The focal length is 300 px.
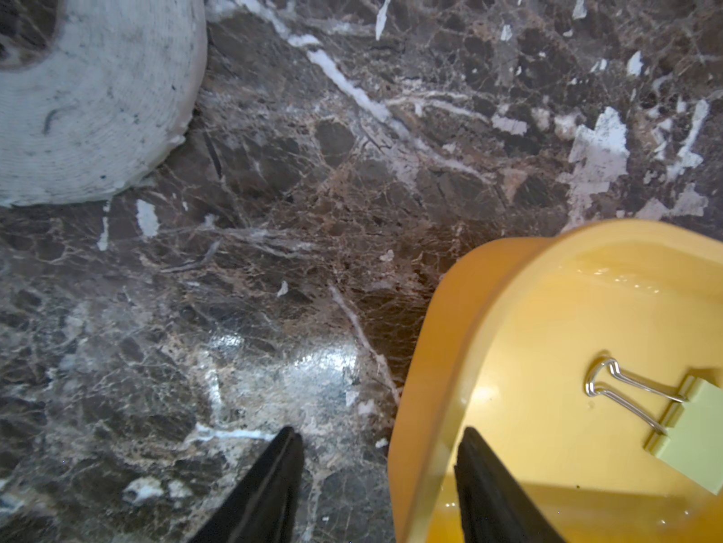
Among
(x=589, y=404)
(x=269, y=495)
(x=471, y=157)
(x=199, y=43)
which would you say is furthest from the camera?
(x=589, y=404)

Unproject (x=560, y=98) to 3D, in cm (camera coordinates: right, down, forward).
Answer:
(9.3, -7.5, 13.6)

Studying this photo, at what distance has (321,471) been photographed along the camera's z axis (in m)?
0.16

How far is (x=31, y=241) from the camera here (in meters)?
0.12

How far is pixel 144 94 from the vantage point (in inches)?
4.39

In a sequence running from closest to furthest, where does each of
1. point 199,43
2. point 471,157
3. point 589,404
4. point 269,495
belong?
point 269,495, point 199,43, point 471,157, point 589,404

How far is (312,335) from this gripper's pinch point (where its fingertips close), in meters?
0.06

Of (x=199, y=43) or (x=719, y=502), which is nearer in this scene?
(x=199, y=43)

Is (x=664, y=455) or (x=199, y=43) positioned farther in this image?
(x=664, y=455)

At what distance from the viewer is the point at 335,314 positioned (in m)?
0.14

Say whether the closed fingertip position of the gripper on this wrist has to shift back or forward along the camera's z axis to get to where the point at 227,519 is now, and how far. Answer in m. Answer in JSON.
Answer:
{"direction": "back", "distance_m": 0.032}

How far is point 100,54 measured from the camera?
10.7 centimetres

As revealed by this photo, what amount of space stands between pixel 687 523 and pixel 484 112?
0.880 ft

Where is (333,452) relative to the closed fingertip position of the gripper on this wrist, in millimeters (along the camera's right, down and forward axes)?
(-20, 36, 61)

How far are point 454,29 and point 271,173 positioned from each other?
0.10 metres

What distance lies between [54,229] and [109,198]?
0.91 inches

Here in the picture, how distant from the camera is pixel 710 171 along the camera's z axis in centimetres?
15.1

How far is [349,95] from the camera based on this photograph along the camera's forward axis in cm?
12.7

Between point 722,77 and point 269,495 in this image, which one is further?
point 722,77

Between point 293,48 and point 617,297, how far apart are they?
191 mm

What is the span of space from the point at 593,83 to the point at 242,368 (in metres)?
0.21

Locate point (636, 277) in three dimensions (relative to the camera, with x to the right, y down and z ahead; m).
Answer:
(0.142, 0.003, 0.148)

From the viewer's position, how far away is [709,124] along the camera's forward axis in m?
0.15

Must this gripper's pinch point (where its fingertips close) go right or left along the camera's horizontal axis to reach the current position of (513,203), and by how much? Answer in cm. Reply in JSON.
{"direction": "right", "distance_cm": 6.7}

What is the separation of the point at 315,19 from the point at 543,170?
0.12 meters

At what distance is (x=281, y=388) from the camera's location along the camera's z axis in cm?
14.7

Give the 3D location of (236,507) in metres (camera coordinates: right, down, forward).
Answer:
(-0.026, 0.047, 0.067)
